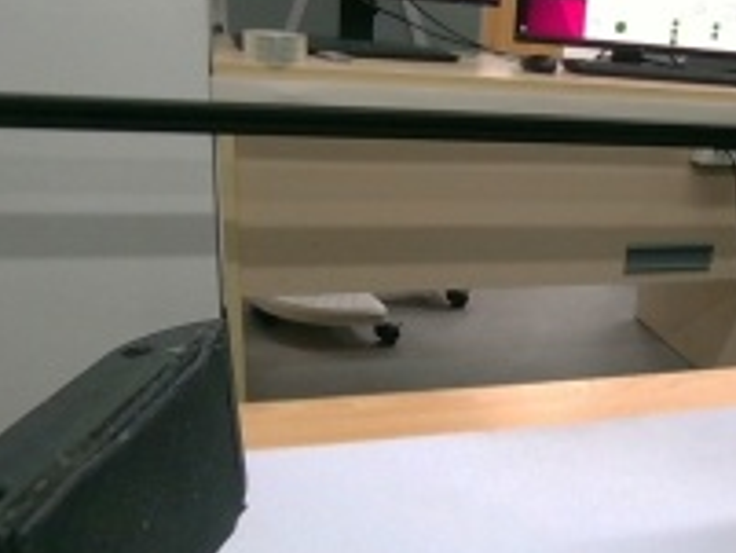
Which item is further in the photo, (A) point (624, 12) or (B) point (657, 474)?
(A) point (624, 12)

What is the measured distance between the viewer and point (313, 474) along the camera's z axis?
434 mm

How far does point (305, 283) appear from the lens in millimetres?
1536

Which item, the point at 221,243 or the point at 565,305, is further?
the point at 565,305

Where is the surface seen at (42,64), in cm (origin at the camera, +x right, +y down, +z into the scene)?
(-47.9, -32.0, 132.2)

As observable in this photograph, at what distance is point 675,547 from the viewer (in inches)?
14.39

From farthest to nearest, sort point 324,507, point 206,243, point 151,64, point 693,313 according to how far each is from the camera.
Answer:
point 693,313 > point 206,243 > point 151,64 > point 324,507

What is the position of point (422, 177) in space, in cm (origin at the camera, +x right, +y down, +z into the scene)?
(10.7, -18.3, 148.6)

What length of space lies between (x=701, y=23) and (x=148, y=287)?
4.346ft

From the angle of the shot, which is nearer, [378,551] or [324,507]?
[378,551]

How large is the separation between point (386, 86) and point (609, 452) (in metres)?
1.020

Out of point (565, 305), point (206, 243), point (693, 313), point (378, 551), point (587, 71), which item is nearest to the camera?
point (378, 551)

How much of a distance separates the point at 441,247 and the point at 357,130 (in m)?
0.467

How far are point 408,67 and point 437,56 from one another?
0.181 m

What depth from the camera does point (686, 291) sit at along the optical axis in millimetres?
1964

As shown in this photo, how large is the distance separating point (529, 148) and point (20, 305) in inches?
36.08

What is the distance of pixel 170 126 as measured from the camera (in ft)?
3.545

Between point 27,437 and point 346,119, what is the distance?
1.074m

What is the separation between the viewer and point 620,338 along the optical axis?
2.096 meters

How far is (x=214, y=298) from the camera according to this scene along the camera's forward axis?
1473 mm

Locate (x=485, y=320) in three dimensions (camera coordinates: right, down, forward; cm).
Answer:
(33.3, 12.3, 221.3)

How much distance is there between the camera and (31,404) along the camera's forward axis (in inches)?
58.81

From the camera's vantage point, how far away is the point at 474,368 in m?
1.933
